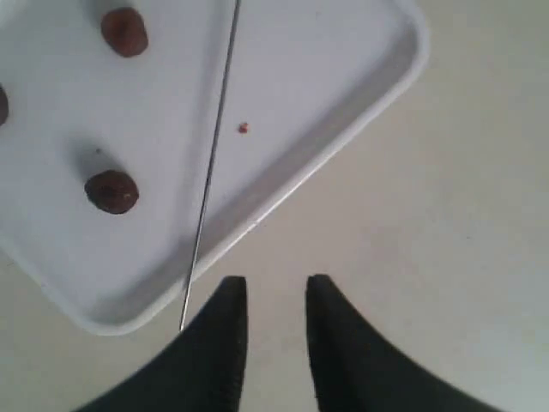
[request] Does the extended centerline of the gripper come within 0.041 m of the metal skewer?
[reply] no
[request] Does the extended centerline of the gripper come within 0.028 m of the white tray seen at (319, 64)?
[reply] no
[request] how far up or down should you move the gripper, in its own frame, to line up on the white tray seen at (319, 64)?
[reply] 0.056 m up
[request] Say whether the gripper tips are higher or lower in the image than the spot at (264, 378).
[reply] higher
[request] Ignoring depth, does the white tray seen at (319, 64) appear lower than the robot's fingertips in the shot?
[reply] no
